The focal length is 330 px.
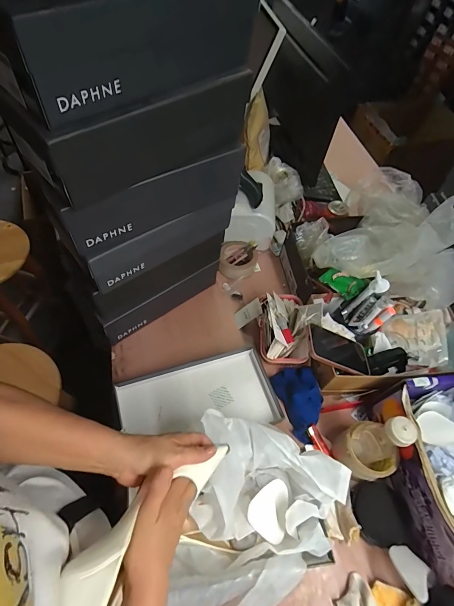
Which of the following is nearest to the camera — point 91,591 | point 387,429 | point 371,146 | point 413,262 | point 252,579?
point 91,591

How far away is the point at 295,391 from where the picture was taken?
0.642 meters

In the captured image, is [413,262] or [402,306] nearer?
[413,262]

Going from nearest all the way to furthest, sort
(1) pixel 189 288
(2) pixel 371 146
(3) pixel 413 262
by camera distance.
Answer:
1. (3) pixel 413 262
2. (1) pixel 189 288
3. (2) pixel 371 146

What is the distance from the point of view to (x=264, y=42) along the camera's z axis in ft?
2.218

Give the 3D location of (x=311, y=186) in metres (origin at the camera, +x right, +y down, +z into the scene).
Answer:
(0.254, -0.356, 1.006)

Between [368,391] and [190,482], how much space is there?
410 millimetres

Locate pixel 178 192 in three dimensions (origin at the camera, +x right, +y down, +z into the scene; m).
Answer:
(-0.078, -0.175, 0.513)

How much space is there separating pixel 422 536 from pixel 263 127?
0.965 meters

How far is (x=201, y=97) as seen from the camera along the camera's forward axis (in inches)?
16.71

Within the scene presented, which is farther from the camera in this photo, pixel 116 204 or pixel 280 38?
pixel 280 38

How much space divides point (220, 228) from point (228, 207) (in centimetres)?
5.8

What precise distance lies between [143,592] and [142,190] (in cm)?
46.7

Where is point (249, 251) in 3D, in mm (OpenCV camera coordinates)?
(56, -137, 867)

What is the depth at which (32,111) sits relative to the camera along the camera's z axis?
0.345 meters

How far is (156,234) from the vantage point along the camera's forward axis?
547mm

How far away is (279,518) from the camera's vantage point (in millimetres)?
512

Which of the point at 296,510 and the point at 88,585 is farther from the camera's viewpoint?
the point at 296,510

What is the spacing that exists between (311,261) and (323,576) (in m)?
0.587

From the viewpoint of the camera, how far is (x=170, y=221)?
545 millimetres

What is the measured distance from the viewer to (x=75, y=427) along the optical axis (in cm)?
36.9

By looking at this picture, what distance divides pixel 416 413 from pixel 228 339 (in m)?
0.378

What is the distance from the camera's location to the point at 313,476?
1.636ft
